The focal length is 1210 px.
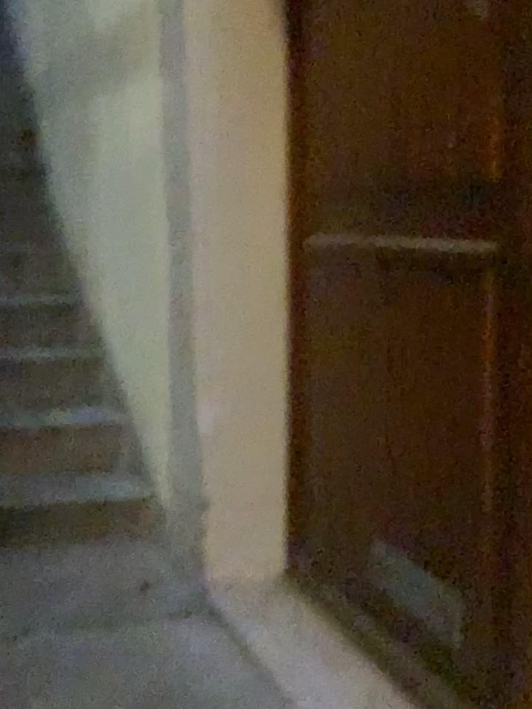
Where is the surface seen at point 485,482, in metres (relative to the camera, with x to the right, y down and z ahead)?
(0.40, 0.23, 2.21)

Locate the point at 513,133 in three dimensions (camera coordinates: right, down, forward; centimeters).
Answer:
(42, -38, 206)

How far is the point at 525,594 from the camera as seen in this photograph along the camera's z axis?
2110 millimetres

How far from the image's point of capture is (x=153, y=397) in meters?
3.64

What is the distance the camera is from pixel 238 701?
2.42m

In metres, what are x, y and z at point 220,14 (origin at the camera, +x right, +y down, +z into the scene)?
(-0.11, -0.84, 2.94)

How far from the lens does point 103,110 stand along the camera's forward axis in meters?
4.02

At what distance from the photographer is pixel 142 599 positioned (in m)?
2.99

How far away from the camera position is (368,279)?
2725 mm

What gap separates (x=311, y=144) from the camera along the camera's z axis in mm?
3095

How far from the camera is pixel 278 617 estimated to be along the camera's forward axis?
113 inches

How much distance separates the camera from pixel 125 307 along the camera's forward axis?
3855mm
